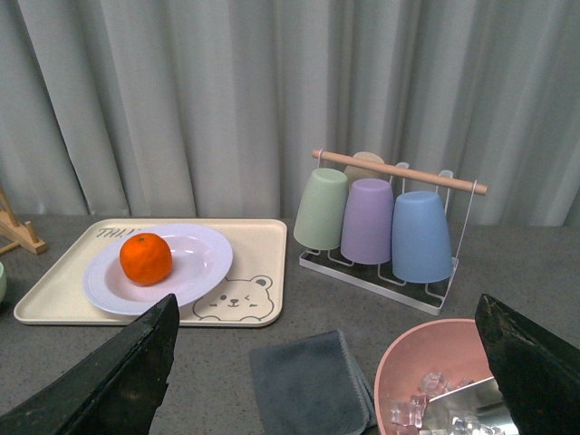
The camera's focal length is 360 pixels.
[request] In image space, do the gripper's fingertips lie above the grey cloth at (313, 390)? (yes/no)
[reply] Yes.
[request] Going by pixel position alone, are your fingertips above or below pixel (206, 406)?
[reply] Above.
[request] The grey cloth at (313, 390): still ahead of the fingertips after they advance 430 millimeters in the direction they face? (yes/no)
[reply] No.
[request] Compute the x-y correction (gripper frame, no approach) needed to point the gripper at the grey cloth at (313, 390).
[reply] 16 millimeters right; 288 millimeters down.
